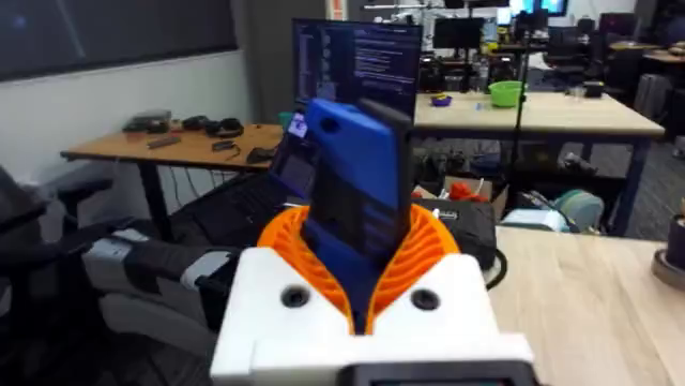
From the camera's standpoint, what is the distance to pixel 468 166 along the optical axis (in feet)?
9.732

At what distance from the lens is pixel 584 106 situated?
2299 mm

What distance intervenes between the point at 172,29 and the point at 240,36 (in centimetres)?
70.9

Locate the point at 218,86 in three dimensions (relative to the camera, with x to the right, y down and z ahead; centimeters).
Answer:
(-103.2, -81.3, 314.7)

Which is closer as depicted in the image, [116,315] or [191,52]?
[116,315]

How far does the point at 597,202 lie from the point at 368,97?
87.3 cm

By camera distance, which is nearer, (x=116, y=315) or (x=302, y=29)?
(x=116, y=315)

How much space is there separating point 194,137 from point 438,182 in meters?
1.696

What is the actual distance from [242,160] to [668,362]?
1491mm

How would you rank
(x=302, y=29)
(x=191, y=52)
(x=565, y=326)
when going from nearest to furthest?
(x=565, y=326)
(x=302, y=29)
(x=191, y=52)

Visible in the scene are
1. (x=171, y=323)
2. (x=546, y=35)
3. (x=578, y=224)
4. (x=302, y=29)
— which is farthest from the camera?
(x=546, y=35)

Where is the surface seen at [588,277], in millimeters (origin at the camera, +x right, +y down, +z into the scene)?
(420, 156, 681)

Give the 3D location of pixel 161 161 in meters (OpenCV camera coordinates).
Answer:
(-0.840, -0.117, 1.765)

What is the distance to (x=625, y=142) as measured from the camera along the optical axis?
6.160 feet

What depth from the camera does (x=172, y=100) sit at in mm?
2726

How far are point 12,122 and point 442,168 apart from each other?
2.546m

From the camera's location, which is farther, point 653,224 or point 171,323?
point 653,224

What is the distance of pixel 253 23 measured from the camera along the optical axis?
3.161 meters

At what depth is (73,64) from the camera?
2114 mm

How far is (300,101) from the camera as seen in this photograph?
180.2cm

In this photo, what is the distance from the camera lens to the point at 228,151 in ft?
5.885

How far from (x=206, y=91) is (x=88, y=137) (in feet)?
3.345

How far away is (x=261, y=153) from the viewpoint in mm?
1703
